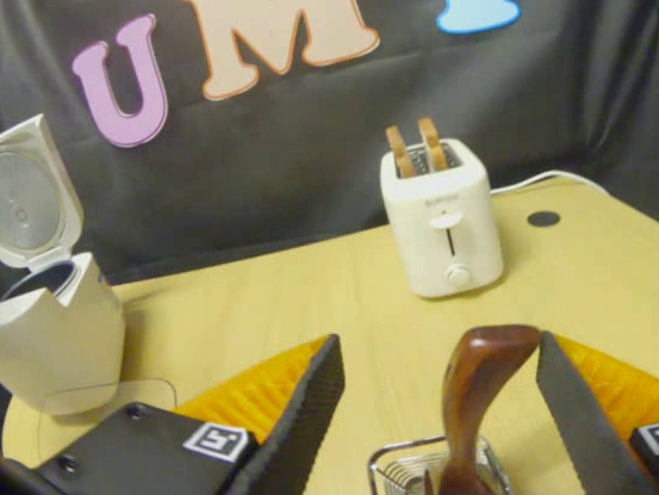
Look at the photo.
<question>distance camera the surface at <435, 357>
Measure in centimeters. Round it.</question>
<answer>39 cm</answer>
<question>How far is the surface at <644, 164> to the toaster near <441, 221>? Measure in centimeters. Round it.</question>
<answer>59 cm</answer>
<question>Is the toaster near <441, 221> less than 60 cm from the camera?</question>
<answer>Yes</answer>
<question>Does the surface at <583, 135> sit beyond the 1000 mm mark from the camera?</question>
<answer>No</answer>
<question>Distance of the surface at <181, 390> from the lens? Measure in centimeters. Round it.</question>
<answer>46 cm</answer>
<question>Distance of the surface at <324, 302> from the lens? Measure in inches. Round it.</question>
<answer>22 in</answer>
